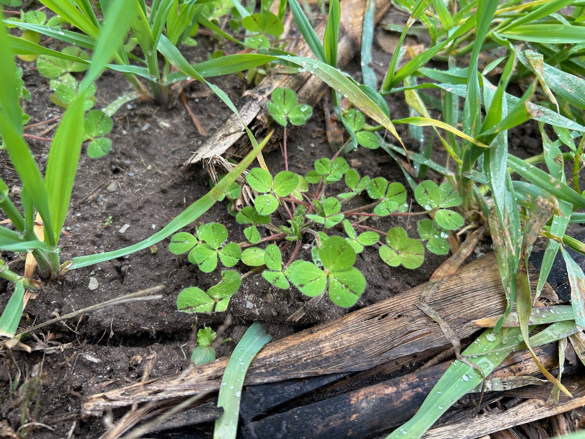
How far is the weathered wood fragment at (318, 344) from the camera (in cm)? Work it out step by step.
Endpoints: (84, 414), (497, 265)
Actual span ≈ 15.3 cm
Apparent span = √((497 - 84)² + (414 - 265)²) = 439 px
Focal length ≈ 470 px
Depth = focal length · actual span / apparent span = 470 · 15.3 / 439 = 16.4 cm
